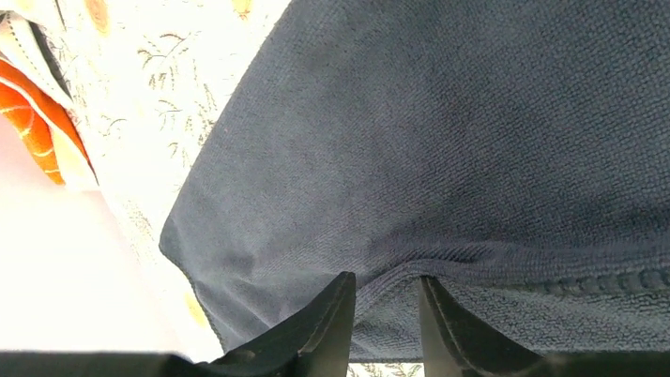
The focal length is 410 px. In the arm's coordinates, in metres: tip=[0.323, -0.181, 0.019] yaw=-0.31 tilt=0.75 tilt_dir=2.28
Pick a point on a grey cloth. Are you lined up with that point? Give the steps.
Grey cloth: at (525, 149)
Where the gripper would land if lowered straight down: (405, 268)
Gap right in the image ≈ 0.037 m
Gap up in the image ≈ 0.054 m
Image right, in the arm's axes = (cos(yaw), sin(yaw)) = (cos(-0.31), sin(-0.31)) = (0.952, -0.305)
Image up, in the arm's axes = (-sin(yaw), cos(yaw)) = (0.305, 0.952)
Move = gap right × image right + gap up × image up = 0.037 × (0.952, -0.305) + 0.054 × (0.305, 0.952) = (0.052, 0.040) m
Goal = tip + move = (0.323, -0.181) + (0.052, 0.040) = (0.375, -0.141) m
Length of the move = √(0.052² + 0.040²) = 0.066 m
Lined up (within 0.02 m)? 0.066 ≥ 0.02, so no
